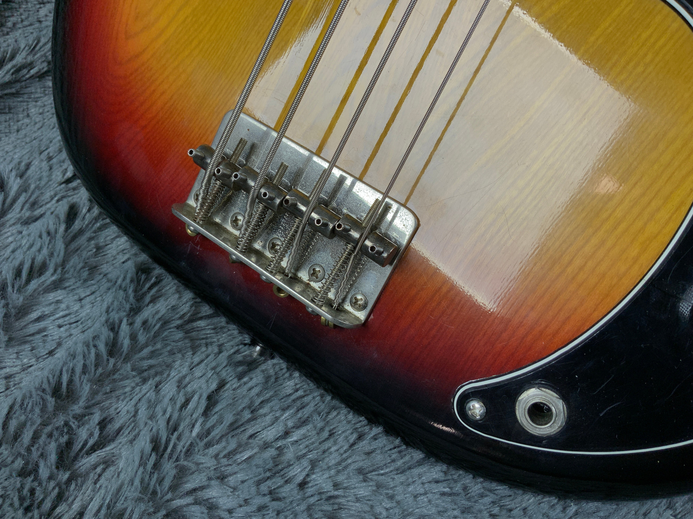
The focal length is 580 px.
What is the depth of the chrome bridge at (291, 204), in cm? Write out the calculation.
Edge pixels: (193, 187), (379, 295)
Actual size ≈ 6.9 cm
Apparent size = sqrt((379 - 193)^2 + (295 - 187)^2) = 215 px
Depth = focal length * actual size / apparent size = 580 * 6.9 / 215 = 18.6 cm
